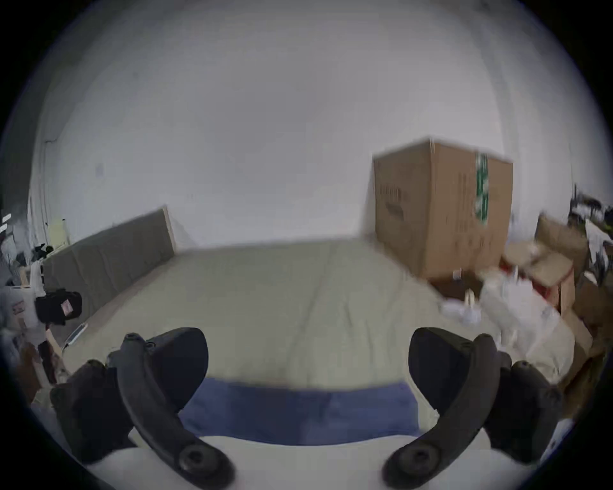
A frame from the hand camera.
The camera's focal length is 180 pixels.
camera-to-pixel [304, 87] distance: 840 millimeters
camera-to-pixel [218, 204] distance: 1127 millimeters
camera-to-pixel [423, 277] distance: 589 millimeters
